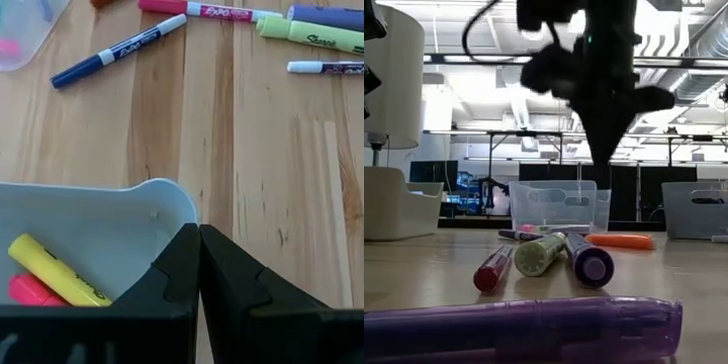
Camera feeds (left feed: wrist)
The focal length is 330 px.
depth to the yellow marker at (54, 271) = 215 mm.
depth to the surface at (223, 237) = 95 mm.
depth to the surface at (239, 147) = 272 mm.
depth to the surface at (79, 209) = 234 mm.
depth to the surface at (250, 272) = 72 mm.
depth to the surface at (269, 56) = 303 mm.
